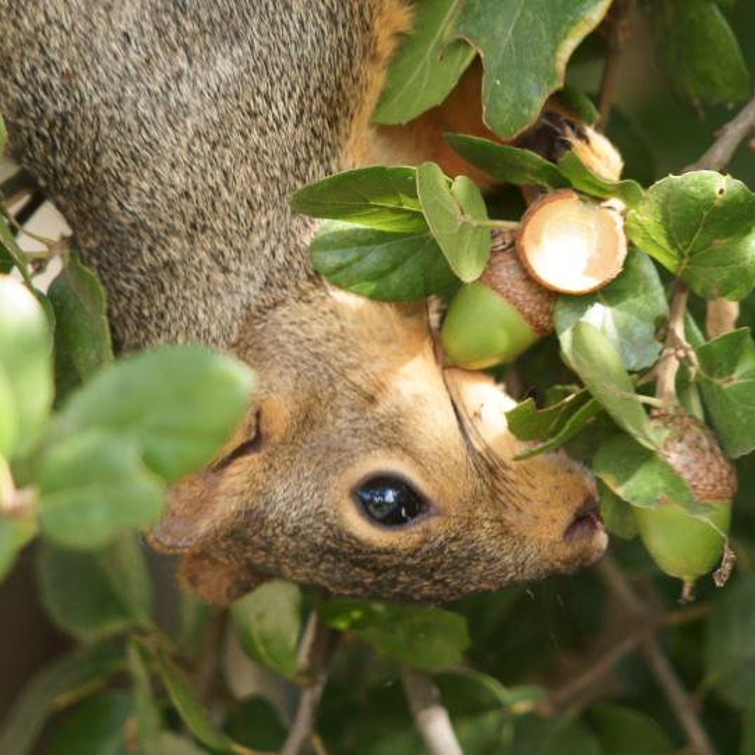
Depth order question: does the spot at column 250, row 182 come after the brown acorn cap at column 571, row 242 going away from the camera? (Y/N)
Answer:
Y
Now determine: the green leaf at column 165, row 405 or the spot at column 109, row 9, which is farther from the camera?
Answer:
It would be the spot at column 109, row 9.
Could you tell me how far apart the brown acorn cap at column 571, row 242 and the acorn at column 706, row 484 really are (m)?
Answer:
Close to 0.044 m.
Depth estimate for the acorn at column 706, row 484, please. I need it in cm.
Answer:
Estimated at 34.9 cm.
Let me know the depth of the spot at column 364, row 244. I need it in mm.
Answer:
Close to 366 mm.
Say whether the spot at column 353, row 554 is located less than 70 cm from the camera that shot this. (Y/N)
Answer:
Y
